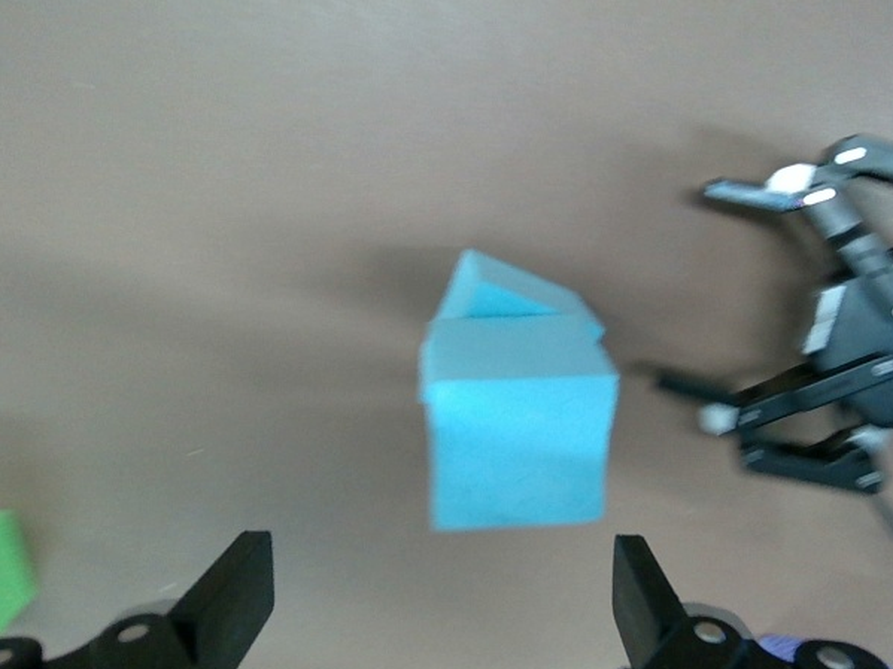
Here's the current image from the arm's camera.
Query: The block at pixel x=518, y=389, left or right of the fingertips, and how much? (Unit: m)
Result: 0.022 metres to the right
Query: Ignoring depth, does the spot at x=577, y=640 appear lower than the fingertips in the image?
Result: yes
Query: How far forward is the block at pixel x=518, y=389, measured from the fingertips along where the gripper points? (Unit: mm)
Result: 30 millimetres
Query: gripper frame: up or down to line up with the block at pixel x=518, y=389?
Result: up
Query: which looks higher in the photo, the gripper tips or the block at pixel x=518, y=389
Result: the block at pixel x=518, y=389
